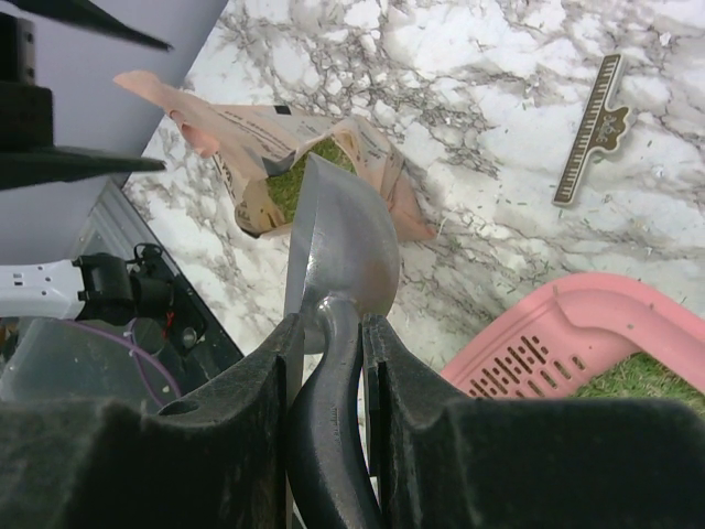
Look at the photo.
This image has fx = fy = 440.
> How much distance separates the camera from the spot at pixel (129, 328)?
around 71.9 centimeters
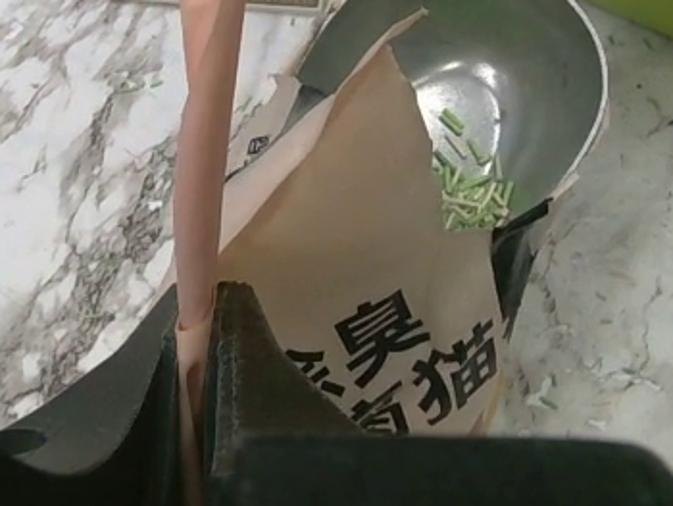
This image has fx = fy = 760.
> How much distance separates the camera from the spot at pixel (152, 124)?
around 43.8 centimeters
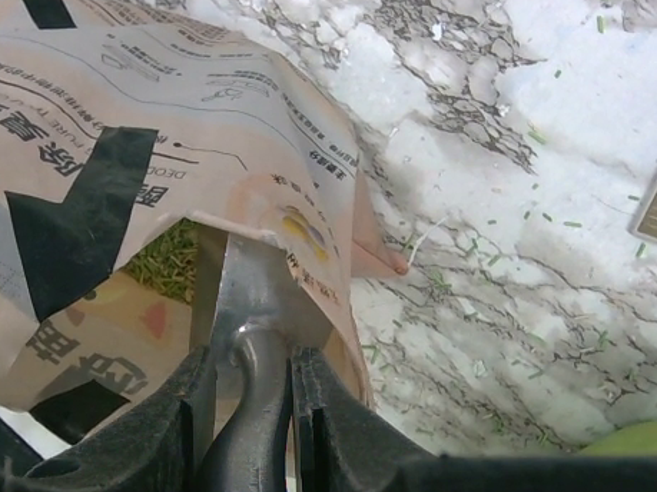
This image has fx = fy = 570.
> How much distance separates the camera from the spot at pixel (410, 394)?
around 34.6 centimeters
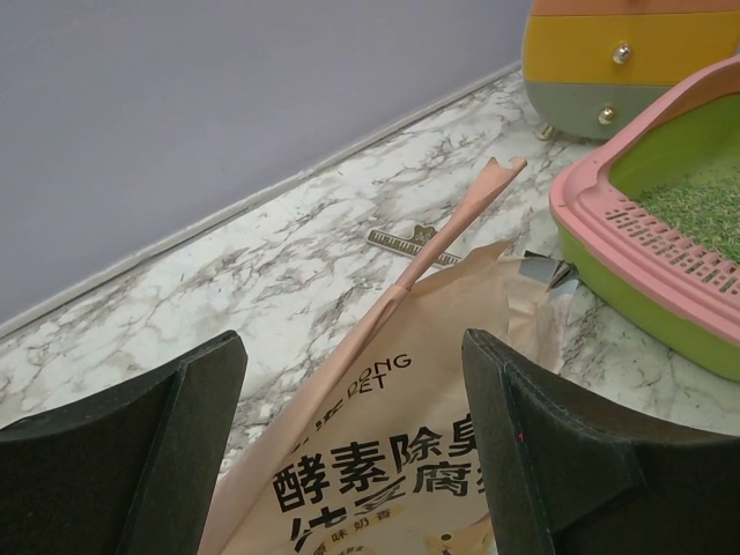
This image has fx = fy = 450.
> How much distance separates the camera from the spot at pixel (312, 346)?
around 48.2 centimeters
